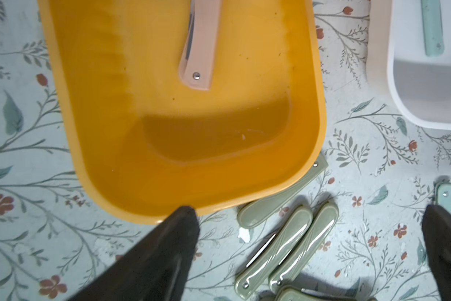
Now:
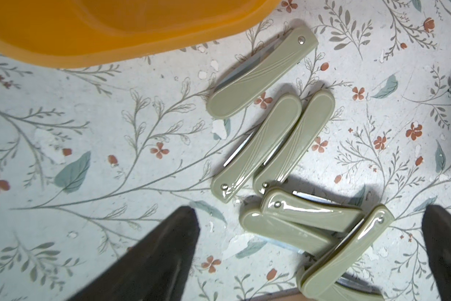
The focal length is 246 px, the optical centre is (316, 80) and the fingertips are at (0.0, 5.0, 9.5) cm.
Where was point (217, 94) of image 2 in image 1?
[247, 208]
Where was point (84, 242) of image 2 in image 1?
out of view
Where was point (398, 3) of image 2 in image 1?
[390, 130]
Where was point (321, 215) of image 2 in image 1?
out of view
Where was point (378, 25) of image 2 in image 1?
[374, 147]
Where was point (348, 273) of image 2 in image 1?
out of view
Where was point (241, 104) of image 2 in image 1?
[265, 217]
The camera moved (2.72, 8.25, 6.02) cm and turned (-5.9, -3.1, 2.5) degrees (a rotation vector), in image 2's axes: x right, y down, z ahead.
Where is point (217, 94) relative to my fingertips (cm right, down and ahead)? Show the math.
In image 1: (247, 208)
Lens distortion: small, but non-square pixels can throw off triangulation
Estimated depth ≈ 18.9 cm
Right of the camera = (x − centre x) × depth / focal length = (217 − 316) × 18.9 / 246 = -7.6 cm
Down from the camera = (y − centre y) × depth / focal length = (94 − 80) × 18.9 / 246 = 1.1 cm
From the fingertips = (right, down, depth) − fingertips = (-7.6, 1.1, 18.9) − (0.0, 5.0, 9.5) = (-7.6, -3.9, 9.4) cm
Between the fingers? no
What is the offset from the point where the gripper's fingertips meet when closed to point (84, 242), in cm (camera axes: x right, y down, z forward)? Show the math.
In image 1: out of view, so can't triangulate
Estimated depth ≈ 19.3 cm
Right of the camera ≈ -18.3 cm
Down from the camera ≈ 12.0 cm
From the fingertips = (right, down, depth) − fingertips = (-18.3, 12.0, 19.3) − (0.0, 5.0, 9.5) = (-18.3, 7.0, 9.8) cm
Between the fingers? no
